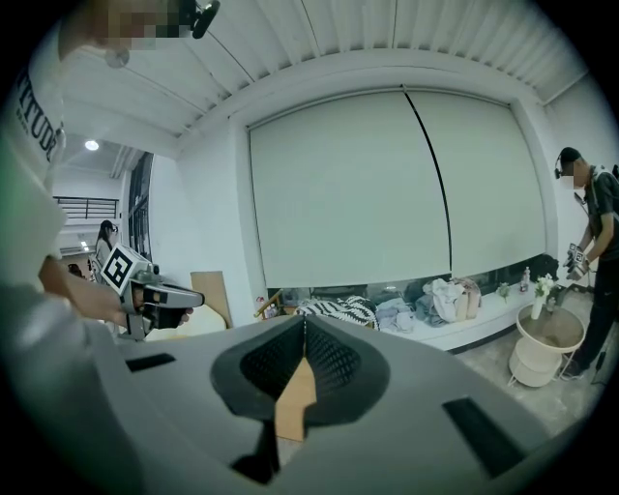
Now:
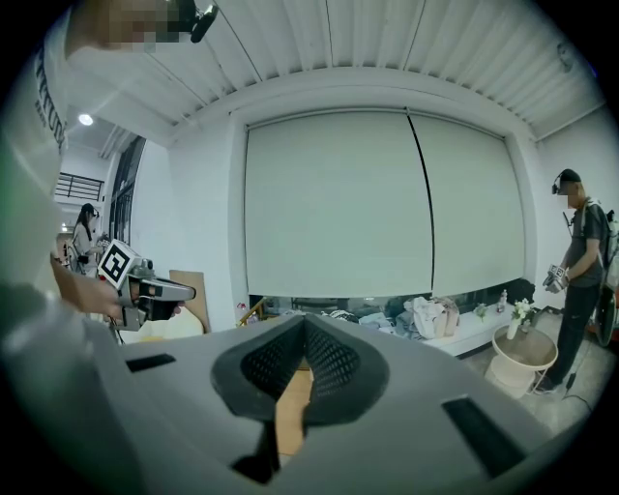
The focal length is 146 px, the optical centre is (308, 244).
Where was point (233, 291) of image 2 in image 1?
[251, 286]
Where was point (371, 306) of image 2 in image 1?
[390, 293]
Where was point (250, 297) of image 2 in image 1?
[269, 290]
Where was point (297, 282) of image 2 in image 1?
[312, 273]
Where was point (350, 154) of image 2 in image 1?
[352, 139]
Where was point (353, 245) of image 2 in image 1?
[364, 230]
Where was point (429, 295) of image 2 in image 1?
[449, 276]
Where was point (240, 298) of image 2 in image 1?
[258, 292]
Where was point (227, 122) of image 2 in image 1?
[228, 126]
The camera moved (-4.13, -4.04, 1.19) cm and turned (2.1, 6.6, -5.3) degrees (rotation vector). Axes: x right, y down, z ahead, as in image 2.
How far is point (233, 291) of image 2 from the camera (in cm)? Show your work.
In image 1: (251, 286)
Lens distortion: too large to triangulate
Depth by eye ≈ 118.1 cm
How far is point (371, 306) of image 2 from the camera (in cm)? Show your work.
In image 1: (390, 293)
Lens distortion: too large to triangulate
Depth by eye ≈ 146.2 cm
